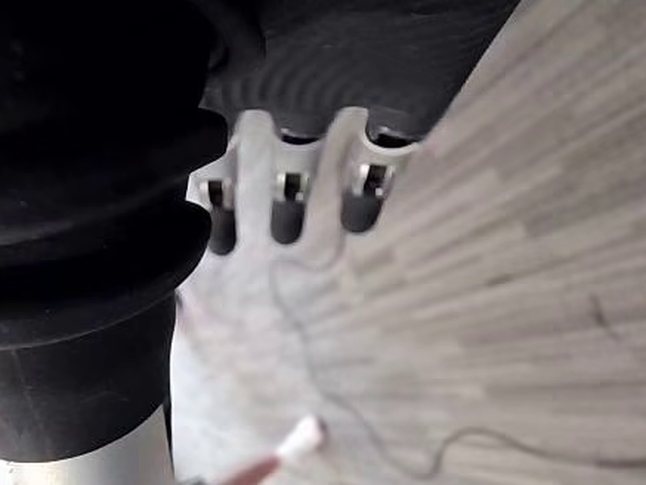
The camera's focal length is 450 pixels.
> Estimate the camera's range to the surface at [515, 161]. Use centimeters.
Estimated at 81.5 centimeters.
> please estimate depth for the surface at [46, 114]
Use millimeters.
51 millimeters, roughly.
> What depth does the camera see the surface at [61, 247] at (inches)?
Roughly 2.3 inches from the viewpoint.
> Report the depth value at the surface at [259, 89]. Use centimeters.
I'd estimate 9.9 centimeters.
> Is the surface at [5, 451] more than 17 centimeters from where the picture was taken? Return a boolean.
False
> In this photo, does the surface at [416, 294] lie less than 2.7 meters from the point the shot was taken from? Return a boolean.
True
